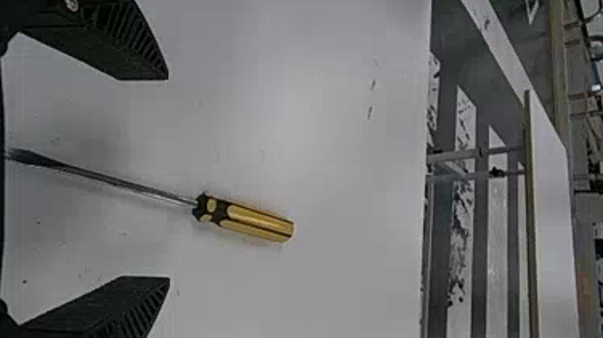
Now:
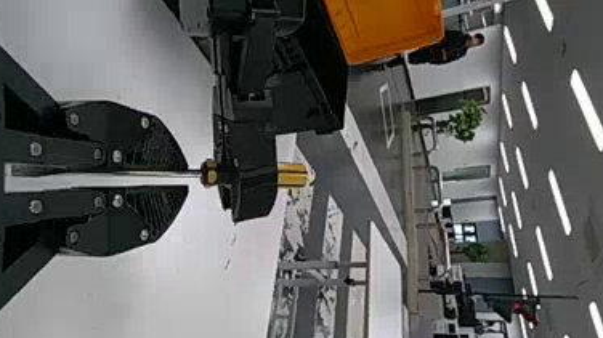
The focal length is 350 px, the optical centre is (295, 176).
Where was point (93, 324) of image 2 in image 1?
[222, 161]
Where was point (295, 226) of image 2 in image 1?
[422, 124]
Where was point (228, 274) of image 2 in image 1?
[372, 126]
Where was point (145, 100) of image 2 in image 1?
out of view
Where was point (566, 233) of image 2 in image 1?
out of view
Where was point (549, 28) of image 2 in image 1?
out of view
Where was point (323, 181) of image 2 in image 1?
[449, 72]
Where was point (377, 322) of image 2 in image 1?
[544, 210]
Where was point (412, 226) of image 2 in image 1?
[566, 117]
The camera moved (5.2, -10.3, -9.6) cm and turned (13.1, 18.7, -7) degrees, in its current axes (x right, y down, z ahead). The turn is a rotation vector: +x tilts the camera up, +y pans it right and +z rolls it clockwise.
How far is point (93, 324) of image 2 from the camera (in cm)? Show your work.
Same point in image 1: (222, 161)
Lens distortion: small
With the camera's turn undone = (222, 161) rotated by (-13.1, -18.7, 7) degrees = (84, 228)
Disparity in y = 228 - 324 = -96 px
Pixels from centre = 228 - 176 = 52 px
Depth = (focal length × move down - pixels from centre × move ahead) / disparity = (350 × (-10.3) - 52 × (-9.6)) / (-96) = (-3605 - (-499.2)) / (-96) = -3105.8 / (-96) = 32.4 cm
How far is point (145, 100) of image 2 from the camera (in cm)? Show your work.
Same point in image 1: out of view, so can't triangulate
Depth by eye ≈ 40.7 cm
